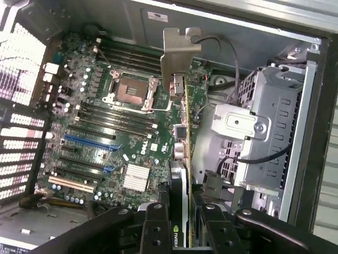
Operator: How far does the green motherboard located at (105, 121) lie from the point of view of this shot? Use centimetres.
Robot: approximately 39.8 centimetres
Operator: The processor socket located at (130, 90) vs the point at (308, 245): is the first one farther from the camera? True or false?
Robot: true
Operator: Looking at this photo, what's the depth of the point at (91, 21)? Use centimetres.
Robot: approximately 36.7 centimetres
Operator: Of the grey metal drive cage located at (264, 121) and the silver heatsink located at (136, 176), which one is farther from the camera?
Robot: the silver heatsink
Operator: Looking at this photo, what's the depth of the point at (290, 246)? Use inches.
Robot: approximately 3.1 inches
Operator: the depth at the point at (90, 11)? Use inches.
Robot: approximately 13.1 inches
